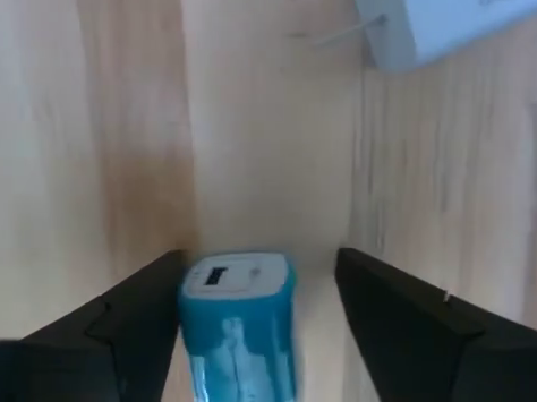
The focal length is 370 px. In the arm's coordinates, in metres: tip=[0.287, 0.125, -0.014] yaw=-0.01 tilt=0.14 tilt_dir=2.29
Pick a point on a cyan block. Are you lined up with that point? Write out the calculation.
Cyan block: pixel (238, 324)
Spot straight below the gripper: (266, 266)
Gap right in the image ~ -0.006 m
Gap up in the image ~ 0.000 m
Image right, in the arm's axes = (cos(yaw), sin(yaw)) = (cos(-0.01), sin(-0.01)) = (1.000, -0.010)
Image up, in the arm's axes = (-sin(yaw), cos(yaw)) = (0.010, 1.000)
Move = gap right * image right + gap up * image up = -0.006 * (1.000, -0.010) + 0.000 * (0.010, 1.000) = (-0.006, 0.000) m
Goal = tip + move = (0.287, 0.125) + (-0.006, 0.000) = (0.281, 0.125) m
Length of the move = sqrt((-0.006)**2 + 0.000**2) = 0.006 m
Lined up (within 0.02 m)? 0.006 < 0.02, so yes
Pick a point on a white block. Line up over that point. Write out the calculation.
White block: pixel (445, 23)
Spot straight below the gripper: (266, 266)
Gap right in the image ~ 0.032 m
Gap up in the image ~ 0.061 m
Image right, in the arm's axes = (cos(yaw), sin(yaw)) = (cos(-0.01), sin(-0.01)) = (1.000, -0.010)
Image up, in the arm's axes = (-sin(yaw), cos(yaw)) = (0.010, 1.000)
Move = gap right * image right + gap up * image up = 0.032 * (1.000, -0.010) + 0.061 * (0.010, 1.000) = (0.033, 0.061) m
Goal = tip + move = (0.287, 0.125) + (0.033, 0.061) = (0.320, 0.186) m
Length of the move = sqrt(0.033**2 + 0.061**2) = 0.069 m
Lined up before the move (within 0.02 m)? 0.069 >= 0.02, so no
